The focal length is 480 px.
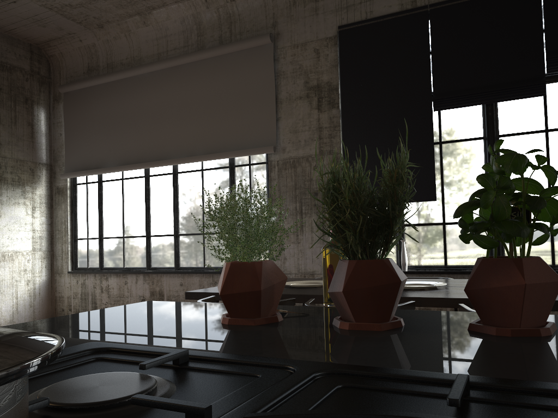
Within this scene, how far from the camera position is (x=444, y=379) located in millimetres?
492

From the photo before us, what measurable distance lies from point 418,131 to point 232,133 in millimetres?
2792

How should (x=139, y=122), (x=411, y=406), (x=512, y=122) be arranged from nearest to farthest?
1. (x=411, y=406)
2. (x=512, y=122)
3. (x=139, y=122)

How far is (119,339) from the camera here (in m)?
0.80

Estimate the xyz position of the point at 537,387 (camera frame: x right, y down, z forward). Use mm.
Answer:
(245, 154, 457)

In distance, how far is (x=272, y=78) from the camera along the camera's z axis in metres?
7.13

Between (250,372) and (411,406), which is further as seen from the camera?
(250,372)

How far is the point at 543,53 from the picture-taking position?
5.60 meters

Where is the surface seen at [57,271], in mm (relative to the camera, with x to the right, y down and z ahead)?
(-4201, 898, 9160)

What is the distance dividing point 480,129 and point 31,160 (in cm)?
761

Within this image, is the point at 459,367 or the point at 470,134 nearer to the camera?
the point at 459,367

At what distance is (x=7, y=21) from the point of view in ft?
26.6

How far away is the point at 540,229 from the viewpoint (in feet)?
2.62

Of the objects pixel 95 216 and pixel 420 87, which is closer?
pixel 420 87

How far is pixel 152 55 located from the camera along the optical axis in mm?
8225

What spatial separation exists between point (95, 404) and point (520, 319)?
24.0 inches

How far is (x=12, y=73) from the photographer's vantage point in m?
8.61

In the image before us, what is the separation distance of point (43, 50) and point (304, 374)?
10355 millimetres

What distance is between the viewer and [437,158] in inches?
244

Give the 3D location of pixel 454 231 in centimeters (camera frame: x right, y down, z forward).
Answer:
(221, 8, 608)

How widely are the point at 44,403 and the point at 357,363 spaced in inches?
13.7

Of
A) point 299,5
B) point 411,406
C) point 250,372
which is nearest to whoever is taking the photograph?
point 411,406

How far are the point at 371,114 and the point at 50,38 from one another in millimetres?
6184
